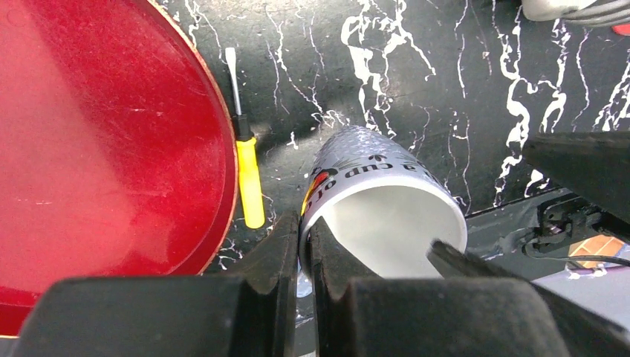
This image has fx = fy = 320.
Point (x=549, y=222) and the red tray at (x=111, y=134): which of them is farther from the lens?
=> I'd go with point (x=549, y=222).
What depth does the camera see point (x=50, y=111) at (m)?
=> Maybe 0.225 m.
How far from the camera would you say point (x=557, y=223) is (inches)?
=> 14.6 in from the camera.
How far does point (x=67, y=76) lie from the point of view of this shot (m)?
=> The depth is 0.219 m.
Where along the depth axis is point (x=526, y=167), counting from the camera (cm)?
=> Somewhere near 33.6 cm.
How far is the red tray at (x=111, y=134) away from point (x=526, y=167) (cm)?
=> Straight line: 39.0 cm.
